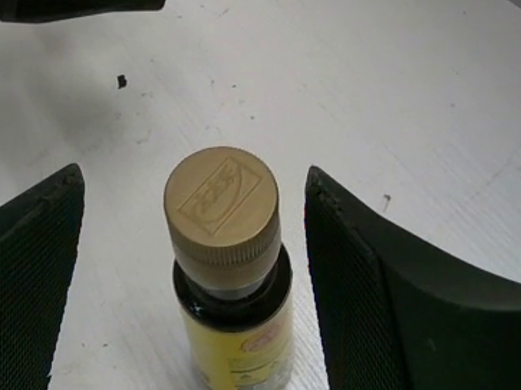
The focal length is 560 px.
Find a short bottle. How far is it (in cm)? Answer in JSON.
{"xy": [233, 270], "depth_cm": 13.7}
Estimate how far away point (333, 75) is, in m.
0.349
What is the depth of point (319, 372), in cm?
24.9
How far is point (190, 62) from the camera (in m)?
0.364
